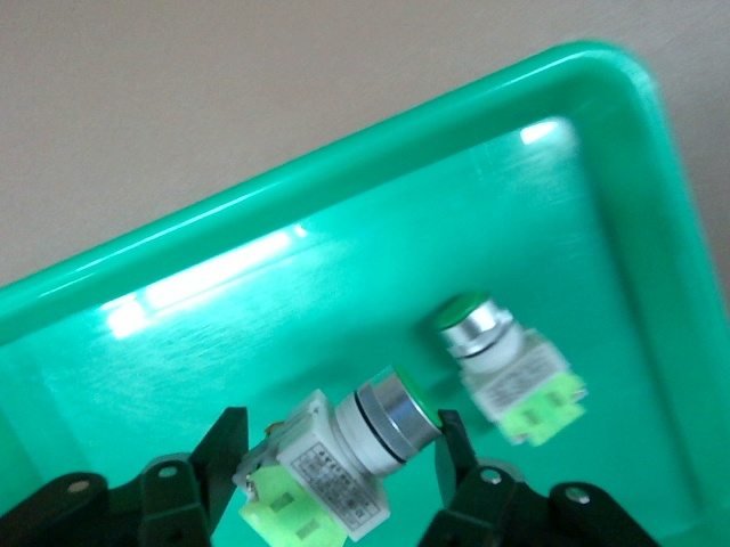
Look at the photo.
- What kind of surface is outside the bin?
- A plain beige-grey surface.
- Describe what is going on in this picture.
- A black two-fingered gripper is positioned around a push-button switch with a metal collar and a pale body. Another similar switch lies further inside the same green plastic bin. The bin rests on a plain beige-grey surface, and bright light reflects off its shiny inside.
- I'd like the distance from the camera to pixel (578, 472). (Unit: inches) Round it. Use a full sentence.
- Along the camera's viewing axis, pixel (578, 472) is 8 in out.
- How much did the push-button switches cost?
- Can't tell from the photo.
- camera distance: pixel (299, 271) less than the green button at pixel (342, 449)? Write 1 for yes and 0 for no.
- 0
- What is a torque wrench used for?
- It tightens bolts or nuts to a set amount of torque.
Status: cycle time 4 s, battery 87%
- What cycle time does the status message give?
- 4 s
